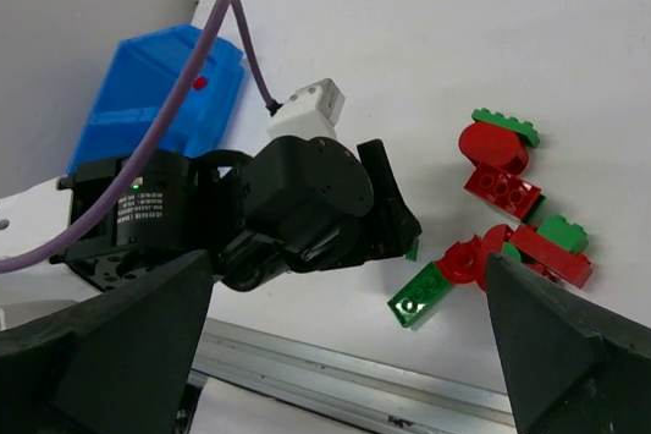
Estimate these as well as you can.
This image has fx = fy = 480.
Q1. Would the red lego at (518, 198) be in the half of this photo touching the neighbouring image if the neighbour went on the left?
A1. no

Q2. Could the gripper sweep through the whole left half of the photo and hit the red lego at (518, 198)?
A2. no

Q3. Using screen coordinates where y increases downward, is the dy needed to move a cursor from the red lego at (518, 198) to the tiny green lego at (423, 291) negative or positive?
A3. positive

